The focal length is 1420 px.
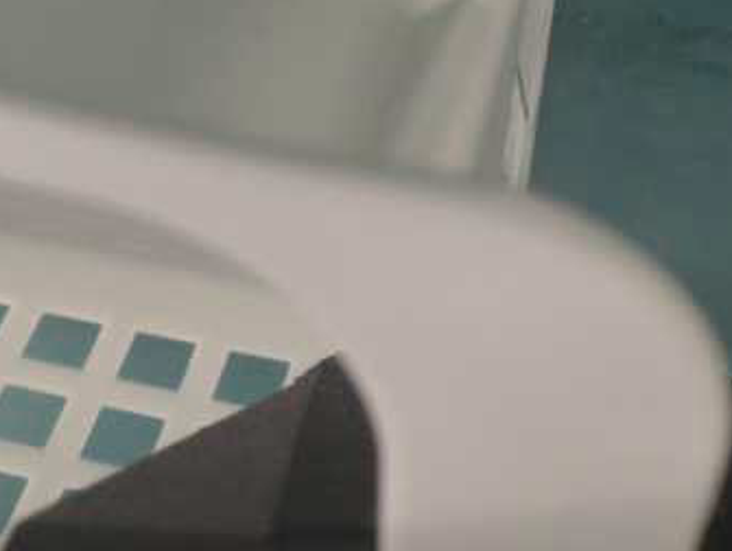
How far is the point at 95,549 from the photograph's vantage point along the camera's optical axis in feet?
0.317

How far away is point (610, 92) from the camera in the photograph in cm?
21.8

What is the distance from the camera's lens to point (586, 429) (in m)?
0.082

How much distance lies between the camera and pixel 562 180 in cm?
22.9

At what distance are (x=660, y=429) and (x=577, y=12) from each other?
141 mm

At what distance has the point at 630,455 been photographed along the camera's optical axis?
0.083 meters

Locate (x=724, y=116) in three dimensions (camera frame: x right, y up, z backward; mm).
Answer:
(55, 24, -215)

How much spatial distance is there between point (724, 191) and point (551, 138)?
0.094 feet

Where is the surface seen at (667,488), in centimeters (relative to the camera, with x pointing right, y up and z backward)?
(1.8, -1.3, -8.3)

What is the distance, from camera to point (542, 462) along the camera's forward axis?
0.084m

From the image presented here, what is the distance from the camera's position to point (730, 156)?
0.717 ft

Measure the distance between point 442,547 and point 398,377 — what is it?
1.3cm

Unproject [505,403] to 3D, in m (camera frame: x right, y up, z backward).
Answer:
(0.008, -0.007, -0.082)

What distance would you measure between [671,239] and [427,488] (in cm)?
15.2

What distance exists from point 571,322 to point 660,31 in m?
0.141

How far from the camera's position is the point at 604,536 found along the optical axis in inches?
3.38

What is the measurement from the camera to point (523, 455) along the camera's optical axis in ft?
0.275
